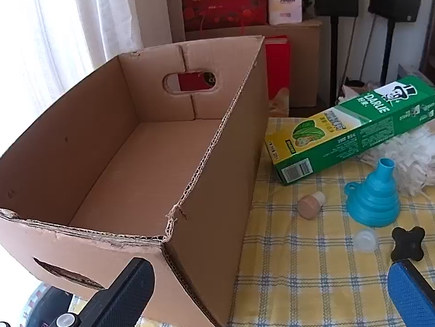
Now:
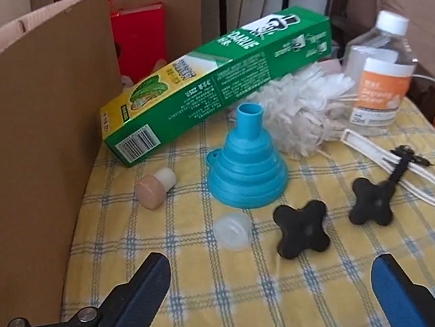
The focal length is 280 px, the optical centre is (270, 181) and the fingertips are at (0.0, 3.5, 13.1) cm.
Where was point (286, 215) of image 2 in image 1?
[399, 234]
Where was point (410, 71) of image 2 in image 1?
out of view
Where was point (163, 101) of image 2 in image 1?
[322, 144]
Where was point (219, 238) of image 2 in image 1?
[357, 244]
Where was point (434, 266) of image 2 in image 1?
out of view
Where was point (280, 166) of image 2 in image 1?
[397, 201]
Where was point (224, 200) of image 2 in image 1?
[358, 219]
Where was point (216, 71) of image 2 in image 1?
[360, 127]
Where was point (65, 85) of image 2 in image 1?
[254, 121]
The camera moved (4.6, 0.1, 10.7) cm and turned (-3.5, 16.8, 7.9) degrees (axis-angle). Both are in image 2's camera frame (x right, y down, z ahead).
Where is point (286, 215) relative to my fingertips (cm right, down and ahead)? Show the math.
In image 1: (399, 234)
Lens distortion: too large to triangulate
Depth by eye: about 17.8 cm
Right of the camera = (x - centre x) * depth / focal length = (286 - 270) * 17.8 / 280 = 1.0 cm
Down from the camera = (y - centre y) * depth / focal length = (215 - 181) * 17.8 / 280 = 2.2 cm
From the fingertips = (right, down, depth) - fingertips = (1.0, 2.2, 17.8) - (0.0, 3.5, 13.1) = (1.0, -1.3, 4.7) cm
Would closing now pinch that exact spot? no
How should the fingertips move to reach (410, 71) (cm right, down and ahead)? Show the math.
In image 1: out of view, so can't triangulate
Depth by eye: about 24.2 cm
Right of the camera: about 14.2 cm
Down from the camera: about -11.1 cm
From the fingertips = (right, down, depth) - fingertips = (14.2, -11.1, 24.2) - (0.0, 3.5, 13.1) = (14.2, -14.6, 11.1) cm
Would closing now pinch that exact spot? no
